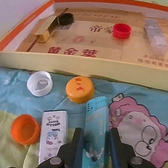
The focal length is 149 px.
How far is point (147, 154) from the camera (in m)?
0.12
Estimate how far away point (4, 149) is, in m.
0.12
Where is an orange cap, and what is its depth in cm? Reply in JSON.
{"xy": [25, 128], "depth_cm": 13.6}
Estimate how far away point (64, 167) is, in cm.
7.5
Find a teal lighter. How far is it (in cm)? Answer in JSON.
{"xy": [96, 142], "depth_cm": 11.8}
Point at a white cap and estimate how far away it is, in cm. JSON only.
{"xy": [40, 82], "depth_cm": 17.1}
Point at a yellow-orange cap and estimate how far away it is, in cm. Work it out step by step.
Pixel: (79, 88)
Endpoints: (66, 91), (93, 88)
Size in the image = sqrt((93 - 66)**2 + (91 - 88)**2) = 27 px
True size ~ 2.9 cm
Distance = focal length * true size / size in the image = 149 * 2.9 / 27 = 16.0 cm
